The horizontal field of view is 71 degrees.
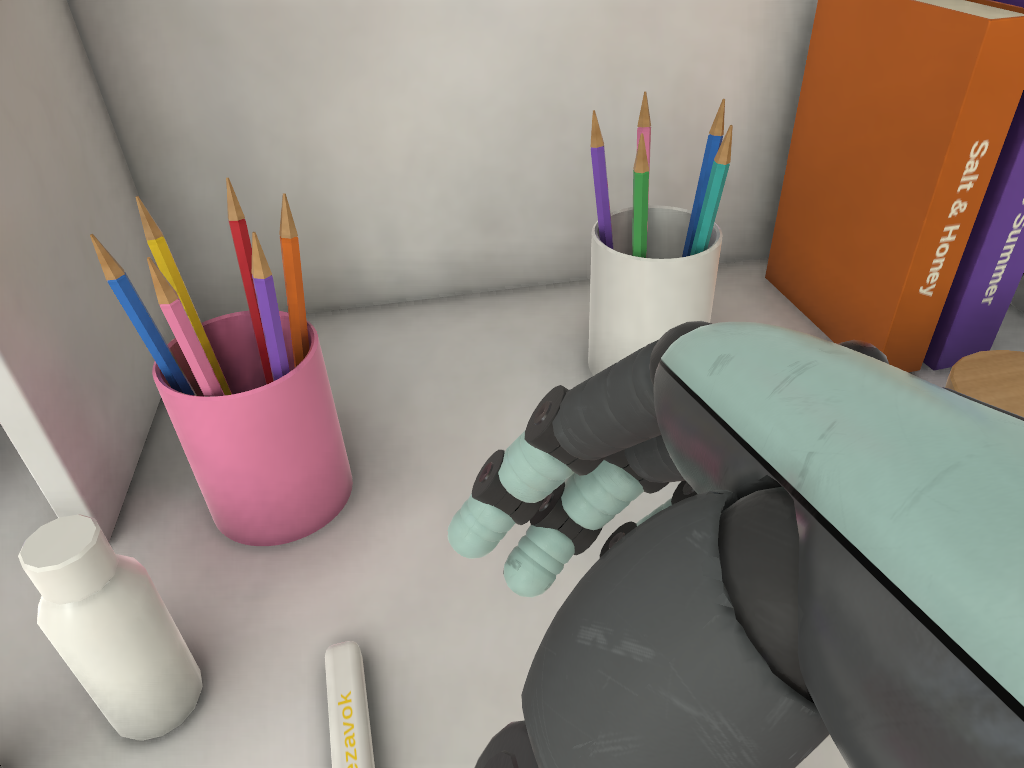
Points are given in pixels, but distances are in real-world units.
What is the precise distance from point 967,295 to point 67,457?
473 mm

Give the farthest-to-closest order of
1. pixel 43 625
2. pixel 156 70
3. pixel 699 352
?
pixel 156 70, pixel 43 625, pixel 699 352

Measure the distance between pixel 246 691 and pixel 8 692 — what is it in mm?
99

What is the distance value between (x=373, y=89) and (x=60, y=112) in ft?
0.554

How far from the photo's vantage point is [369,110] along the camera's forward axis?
449 mm

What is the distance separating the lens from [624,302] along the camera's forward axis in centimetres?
39.8

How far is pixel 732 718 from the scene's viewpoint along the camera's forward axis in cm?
7.1

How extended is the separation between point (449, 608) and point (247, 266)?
18.0 cm

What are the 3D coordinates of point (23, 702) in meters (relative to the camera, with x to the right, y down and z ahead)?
(-0.197, 0.128, 0.290)

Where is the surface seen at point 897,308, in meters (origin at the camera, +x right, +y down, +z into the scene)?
(0.217, -0.042, 0.406)

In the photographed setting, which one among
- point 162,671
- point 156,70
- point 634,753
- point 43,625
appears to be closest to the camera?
point 634,753

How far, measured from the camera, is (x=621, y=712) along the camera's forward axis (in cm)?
7.5

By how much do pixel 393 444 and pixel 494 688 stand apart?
159 mm

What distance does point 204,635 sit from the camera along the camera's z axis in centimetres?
31.2

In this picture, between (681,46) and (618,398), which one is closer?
(618,398)

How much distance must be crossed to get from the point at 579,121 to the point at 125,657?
0.393m

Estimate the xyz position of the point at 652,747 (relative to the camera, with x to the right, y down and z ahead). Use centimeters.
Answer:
(1.4, 3.7, 7.4)

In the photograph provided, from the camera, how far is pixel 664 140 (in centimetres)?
49.3

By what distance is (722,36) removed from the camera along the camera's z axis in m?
0.459

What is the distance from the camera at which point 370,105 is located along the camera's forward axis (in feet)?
1.469

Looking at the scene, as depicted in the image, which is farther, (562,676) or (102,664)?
(102,664)

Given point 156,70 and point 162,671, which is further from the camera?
point 156,70

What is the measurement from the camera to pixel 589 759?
0.078 metres
